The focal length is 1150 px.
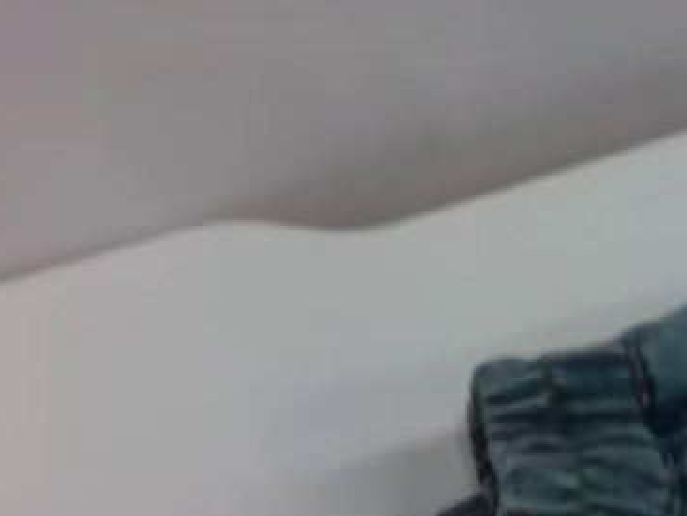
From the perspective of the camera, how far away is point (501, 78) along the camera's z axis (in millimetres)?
389

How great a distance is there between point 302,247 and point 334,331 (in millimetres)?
39

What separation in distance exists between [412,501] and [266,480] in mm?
42

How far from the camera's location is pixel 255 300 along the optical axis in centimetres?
36.7

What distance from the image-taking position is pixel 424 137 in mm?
397

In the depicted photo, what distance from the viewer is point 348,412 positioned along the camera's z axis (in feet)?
1.087

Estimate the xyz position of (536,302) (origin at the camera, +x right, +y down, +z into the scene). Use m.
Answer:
(0.059, 0.014, 0.350)

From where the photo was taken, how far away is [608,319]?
1.117ft

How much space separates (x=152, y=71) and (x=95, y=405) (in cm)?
9.9

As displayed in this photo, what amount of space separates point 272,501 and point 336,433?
0.089ft

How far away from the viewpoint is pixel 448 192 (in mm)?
419

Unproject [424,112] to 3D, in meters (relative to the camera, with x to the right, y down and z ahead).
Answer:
(0.027, -0.049, 0.389)

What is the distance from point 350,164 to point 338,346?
7.5 cm

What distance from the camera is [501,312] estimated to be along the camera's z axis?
13.73 inches

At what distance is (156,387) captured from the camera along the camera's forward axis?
34.8cm

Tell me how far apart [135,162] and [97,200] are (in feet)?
0.063

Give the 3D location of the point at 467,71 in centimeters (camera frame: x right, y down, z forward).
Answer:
(4.1, -6.1, 38.1)

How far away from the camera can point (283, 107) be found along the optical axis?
0.370 m
